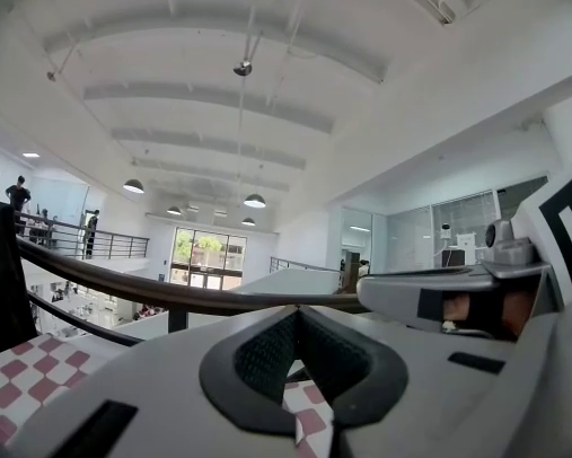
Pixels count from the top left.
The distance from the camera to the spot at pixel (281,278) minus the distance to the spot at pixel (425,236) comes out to -2.8 feet.
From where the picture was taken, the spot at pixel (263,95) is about 7.9 feet away.
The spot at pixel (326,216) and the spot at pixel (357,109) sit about 6.6 feet from each other.
